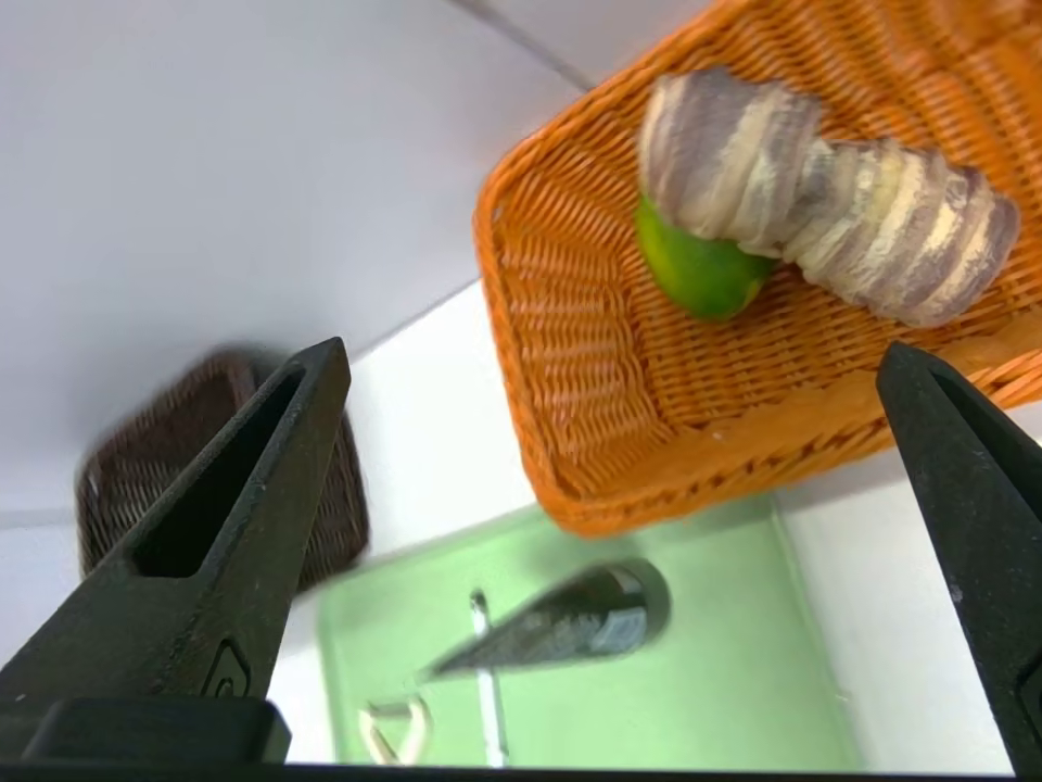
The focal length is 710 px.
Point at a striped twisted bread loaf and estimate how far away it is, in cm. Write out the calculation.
Position in the image: (826, 206)
Opposite edges: (644, 119), (1000, 272)
Size in the image = sqrt((1000 - 644)^2 + (272 - 119)^2) = 387 px
Real size ≈ 14.6 cm
Depth = focal length * real size / size in the image = 710 * 14.6 / 387 = 26.8 cm
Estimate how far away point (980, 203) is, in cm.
25.9
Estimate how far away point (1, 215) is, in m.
0.335
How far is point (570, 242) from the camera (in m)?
0.390
